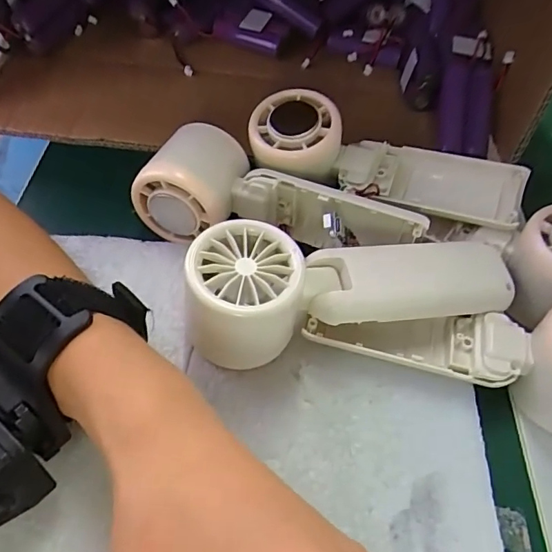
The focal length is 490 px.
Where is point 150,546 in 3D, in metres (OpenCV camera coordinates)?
(-0.036, 0.077, 0.139)

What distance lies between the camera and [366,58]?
0.415m

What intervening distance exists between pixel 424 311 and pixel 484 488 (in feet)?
0.278

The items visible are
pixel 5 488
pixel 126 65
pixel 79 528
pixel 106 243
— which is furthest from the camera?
pixel 126 65

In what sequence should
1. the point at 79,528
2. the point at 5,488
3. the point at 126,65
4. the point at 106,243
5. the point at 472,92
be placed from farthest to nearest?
1. the point at 126,65
2. the point at 472,92
3. the point at 106,243
4. the point at 79,528
5. the point at 5,488

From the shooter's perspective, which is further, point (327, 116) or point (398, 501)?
point (327, 116)

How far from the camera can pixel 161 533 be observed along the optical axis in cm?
14.1

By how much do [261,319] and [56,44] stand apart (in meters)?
0.347

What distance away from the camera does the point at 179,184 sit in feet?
0.877

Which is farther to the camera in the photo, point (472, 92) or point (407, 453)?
point (472, 92)

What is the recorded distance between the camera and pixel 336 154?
30.2 cm

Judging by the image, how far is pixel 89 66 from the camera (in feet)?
1.337

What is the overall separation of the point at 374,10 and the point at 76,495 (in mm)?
412

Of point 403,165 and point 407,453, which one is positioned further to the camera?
point 403,165

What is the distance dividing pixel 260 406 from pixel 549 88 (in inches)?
9.84

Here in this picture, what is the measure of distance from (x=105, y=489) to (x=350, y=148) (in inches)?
9.06

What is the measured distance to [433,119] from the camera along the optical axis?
39.6 centimetres

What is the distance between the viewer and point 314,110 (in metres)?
0.297

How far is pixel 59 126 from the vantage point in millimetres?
355

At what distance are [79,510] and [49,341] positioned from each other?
0.078 metres

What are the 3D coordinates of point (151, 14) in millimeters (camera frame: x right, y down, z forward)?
(-108, -228, 427)

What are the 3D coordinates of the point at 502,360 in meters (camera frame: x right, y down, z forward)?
(0.109, 0.041, 0.236)

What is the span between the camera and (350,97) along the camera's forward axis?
425 millimetres
